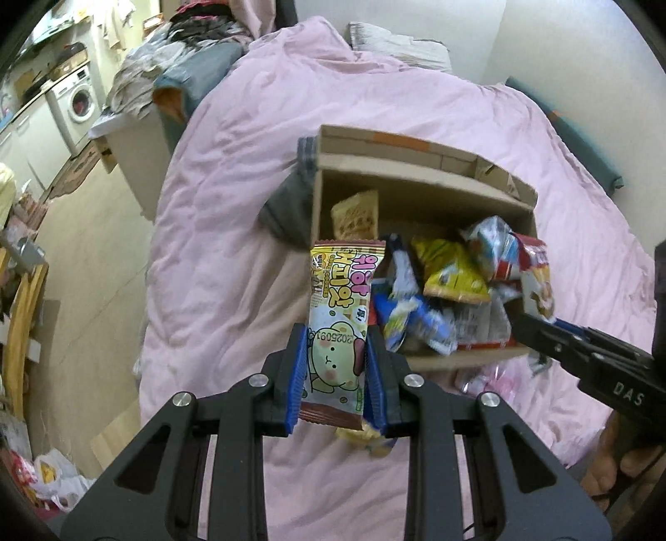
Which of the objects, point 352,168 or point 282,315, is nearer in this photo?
point 352,168

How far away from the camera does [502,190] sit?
32.3 cm

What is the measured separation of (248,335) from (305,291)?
9.0cm

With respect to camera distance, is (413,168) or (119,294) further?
(119,294)

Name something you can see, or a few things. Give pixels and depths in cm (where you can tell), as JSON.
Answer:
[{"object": "cookie packet", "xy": [339, 320], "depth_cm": 11.1}, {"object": "pillow", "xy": [399, 42]}, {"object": "cardboard box", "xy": [421, 183], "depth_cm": 24.4}, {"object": "pink bedspread", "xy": [217, 232], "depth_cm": 34.8}, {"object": "washing machine", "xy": [81, 102]}, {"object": "dark cloth", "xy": [287, 207], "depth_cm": 34.8}]

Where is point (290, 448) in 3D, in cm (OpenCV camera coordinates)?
(-4.7, 19.3, 22.1)

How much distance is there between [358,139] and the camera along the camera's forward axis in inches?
14.84

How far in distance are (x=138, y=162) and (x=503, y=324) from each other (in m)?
1.001

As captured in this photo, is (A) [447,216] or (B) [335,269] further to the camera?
(A) [447,216]

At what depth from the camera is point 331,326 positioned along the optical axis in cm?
11.1

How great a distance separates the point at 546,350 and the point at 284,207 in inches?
13.34

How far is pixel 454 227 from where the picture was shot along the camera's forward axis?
34.6cm

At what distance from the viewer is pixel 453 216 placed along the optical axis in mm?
312

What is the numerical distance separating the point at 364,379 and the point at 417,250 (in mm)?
244

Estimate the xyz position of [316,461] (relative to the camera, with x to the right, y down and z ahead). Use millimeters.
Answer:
(-19, 206, 215)

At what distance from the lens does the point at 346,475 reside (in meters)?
0.208

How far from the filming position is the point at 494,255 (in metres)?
0.246

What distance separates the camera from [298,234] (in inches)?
13.51
